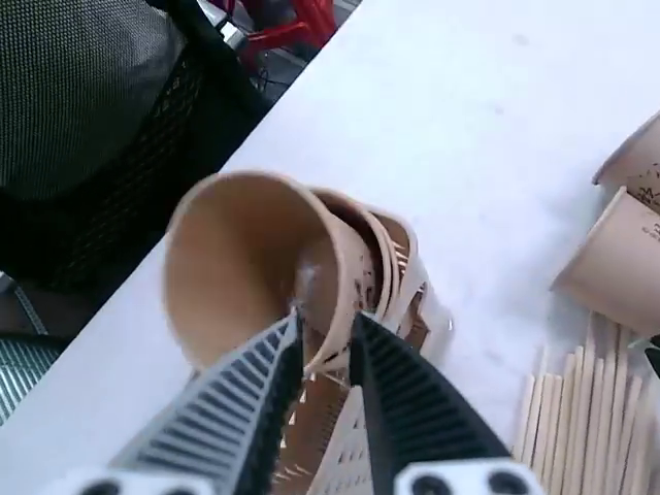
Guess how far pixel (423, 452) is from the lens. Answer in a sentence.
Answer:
Pixel (423, 452) sits about 87 millimetres away.
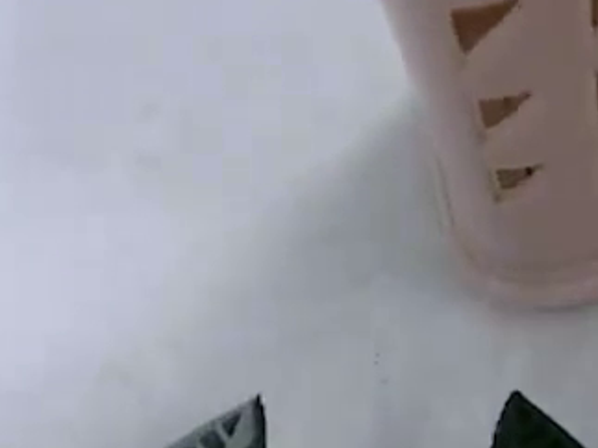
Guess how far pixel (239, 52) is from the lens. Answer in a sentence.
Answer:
Pixel (239, 52) sits about 203 millimetres away.
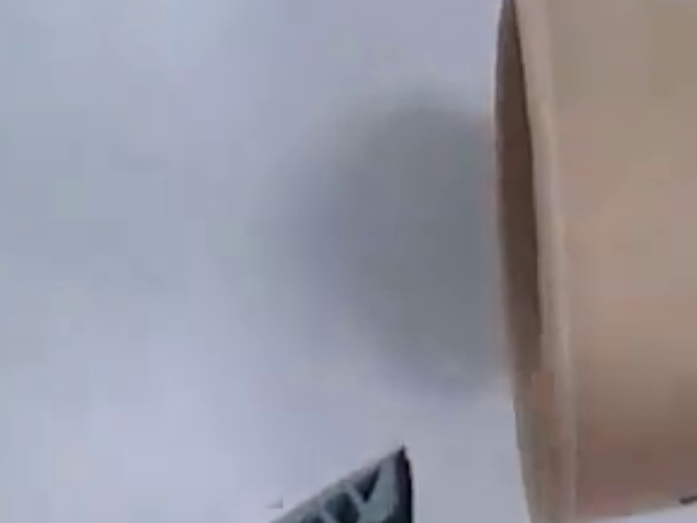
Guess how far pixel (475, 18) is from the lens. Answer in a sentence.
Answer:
Pixel (475, 18) sits about 179 millimetres away.
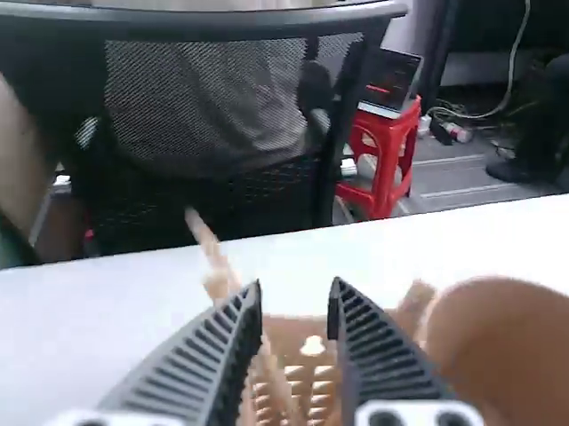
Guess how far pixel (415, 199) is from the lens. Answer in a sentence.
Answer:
Pixel (415, 199) sits about 1578 millimetres away.
